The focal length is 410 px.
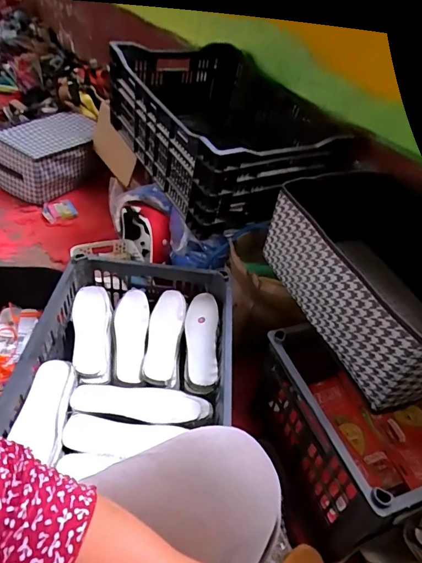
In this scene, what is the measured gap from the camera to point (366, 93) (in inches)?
40.25

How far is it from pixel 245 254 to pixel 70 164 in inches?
31.97

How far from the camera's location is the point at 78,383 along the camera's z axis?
0.724 meters

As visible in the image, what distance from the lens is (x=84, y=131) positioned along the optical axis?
162.8 cm

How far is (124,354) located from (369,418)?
21.00 inches

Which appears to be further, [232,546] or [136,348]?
[136,348]

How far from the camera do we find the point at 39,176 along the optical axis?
142.8cm

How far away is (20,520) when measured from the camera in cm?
27.2

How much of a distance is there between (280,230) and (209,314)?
22.7 centimetres

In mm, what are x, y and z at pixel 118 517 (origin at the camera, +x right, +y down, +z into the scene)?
(-69, 176, 302)

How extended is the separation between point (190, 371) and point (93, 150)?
3.605 feet

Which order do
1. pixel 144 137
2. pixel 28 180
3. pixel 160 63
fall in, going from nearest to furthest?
pixel 144 137 → pixel 160 63 → pixel 28 180

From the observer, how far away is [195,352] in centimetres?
79.8

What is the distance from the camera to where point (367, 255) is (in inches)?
38.74

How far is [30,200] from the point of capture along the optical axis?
4.922ft

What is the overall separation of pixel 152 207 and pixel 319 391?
0.675m

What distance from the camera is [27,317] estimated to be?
100.2 centimetres

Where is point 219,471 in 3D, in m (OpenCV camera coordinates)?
(0.007, 0.162, 0.345)

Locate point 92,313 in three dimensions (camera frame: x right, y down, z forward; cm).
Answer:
(-25.4, 6.9, 86.6)

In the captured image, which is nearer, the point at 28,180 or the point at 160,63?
the point at 160,63

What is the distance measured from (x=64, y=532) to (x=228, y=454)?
0.473ft

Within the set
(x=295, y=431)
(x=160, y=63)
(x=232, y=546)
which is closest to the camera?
(x=232, y=546)
